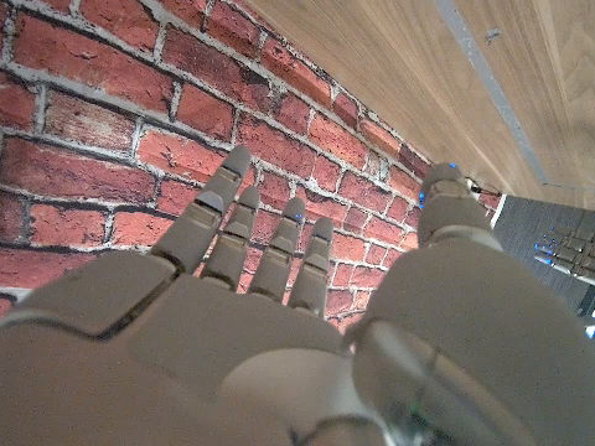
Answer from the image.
1. From where the camera sits, does the point at 366,141 lie nearer than the point at 570,112? True or false?
False
2. what is distance of the point at 4,295 to the camera
[mm] Reply in plain English.
The distance from the camera to the point at 4,295 is 366mm.
3. If I'm looking through this camera, how far away is the point at 365,239 (mm)? Reply in plain English.
In this image, the depth of the point at 365,239 is roughly 786mm.
4. Tell me how far into the scene the point at 99,35 sits, measured from the camera. [mm] Reply in plain English.
By my estimate, the point at 99,35 is 349mm from the camera.
5. Compute the depth of the point at 320,183 in camera coordinates. [mm] Reply in plain English.
The distance from the camera to the point at 320,183 is 616mm.
6. Give the 3D distance separating the point at 570,112 and the point at 42,69. [mm] Reply in plain English.
In the real scene, the point at 570,112 and the point at 42,69 are separated by 733mm, point to point.
7. Depth to the point at 42,69, please. [mm] Reply in plain English.
In camera coordinates, the point at 42,69 has a depth of 328mm.
